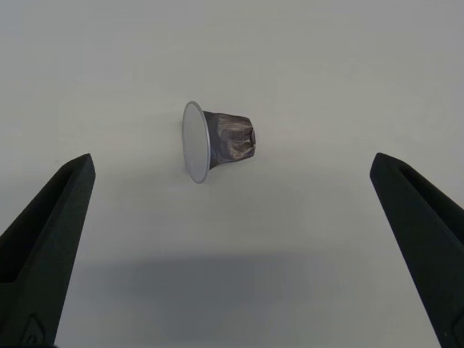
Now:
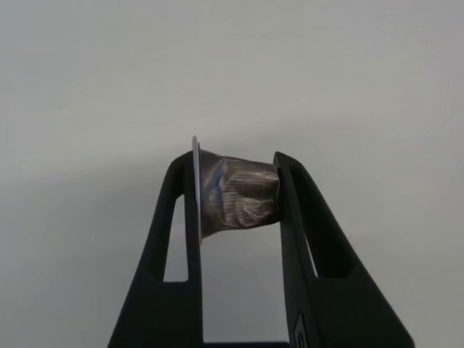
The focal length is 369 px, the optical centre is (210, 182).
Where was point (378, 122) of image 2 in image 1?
[424, 84]
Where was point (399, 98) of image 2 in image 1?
[445, 64]
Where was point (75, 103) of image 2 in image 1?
[144, 32]
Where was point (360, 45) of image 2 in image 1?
[414, 11]
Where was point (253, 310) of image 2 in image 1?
[288, 246]
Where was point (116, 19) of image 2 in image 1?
out of view
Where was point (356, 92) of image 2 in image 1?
[406, 54]
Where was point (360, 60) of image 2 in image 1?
[413, 25]
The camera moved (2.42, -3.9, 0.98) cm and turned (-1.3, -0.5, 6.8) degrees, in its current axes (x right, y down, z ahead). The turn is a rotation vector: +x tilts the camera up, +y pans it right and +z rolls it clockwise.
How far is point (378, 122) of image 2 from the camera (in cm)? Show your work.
In image 1: (424, 84)
Lens distortion: small
Without the rotation = (424, 84) rotated by (1.3, 0.5, -6.8) degrees = (416, 49)
Disparity in y = 49 - 122 = -73 px
Pixels from centre = 49 - 182 = -133 px
Depth = (focal length * move down - pixels from centre * move ahead) / disparity = (369 * (-3.9) - (-133) * 0.98) / (-73) = (-1439.1 - (-130.34)) / (-73) = -1308.76 / (-73) = 17.9 cm
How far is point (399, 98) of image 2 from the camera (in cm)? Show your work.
In image 1: (445, 64)
Lens distortion: small
Without the rotation = (445, 64) rotated by (1.3, 0.5, -6.8) degrees = (435, 26)
Disparity in y = 26 - 98 = -72 px
Pixels from centre = 26 - 182 = -156 px
Depth = (focal length * move down - pixels from centre * move ahead) / disparity = (369 * (-3.9) - (-156) * 0.98) / (-72) = (-1439.1 - (-152.88)) / (-72) = -1286.22 / (-72) = 17.9 cm
